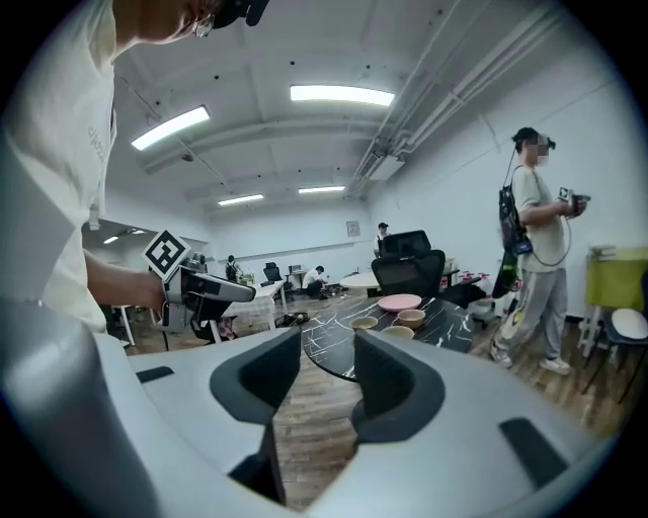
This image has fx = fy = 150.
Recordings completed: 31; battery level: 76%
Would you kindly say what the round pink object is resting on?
The dark, marble-patterned table
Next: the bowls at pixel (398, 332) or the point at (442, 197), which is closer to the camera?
Checking the bowls at pixel (398, 332) against the point at (442, 197), the one with less depth is the bowls at pixel (398, 332).
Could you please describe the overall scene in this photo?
This is a wide, fisheye view of a large white-walled room with a wood-look floor and bright ceiling lights. Gripper jaws are in the foreground, with a dark marble-patterned table holding bowls and a pink round item just beyond them. Several people are around the room, including one standing on the right and one close by on the left holding a device with a black-and-white marker.
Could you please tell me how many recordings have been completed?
31 recordings
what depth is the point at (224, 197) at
The camera sees the point at (224, 197) at a depth of 3.68 m.
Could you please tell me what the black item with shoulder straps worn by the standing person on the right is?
A backpack
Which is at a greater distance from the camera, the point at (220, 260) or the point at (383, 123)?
Of the pair the point at (220, 260) and the point at (383, 123), the one farther out is the point at (220, 260).
